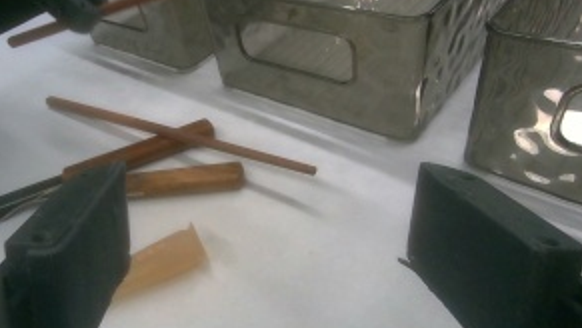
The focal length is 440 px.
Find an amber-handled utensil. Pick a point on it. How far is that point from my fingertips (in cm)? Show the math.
Where the fingertips would meet: at (263, 183), depth ≈ 11.2 cm
Amber-handled utensil: at (161, 259), depth ≈ 20.8 cm
Forward = object depth - fingertip depth = 20.8 - 11.2 = 9.6 cm
Right of the fingertips ≈ -4.1 cm
Down from the fingertips ≈ 4.2 cm
Total distance = √(forward² + right² + down²) = √(9.6² + (-4.1)² + 4.2²) = 11.3 cm
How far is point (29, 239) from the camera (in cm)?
6.8
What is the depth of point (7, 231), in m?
0.257
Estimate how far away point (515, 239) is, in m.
0.067
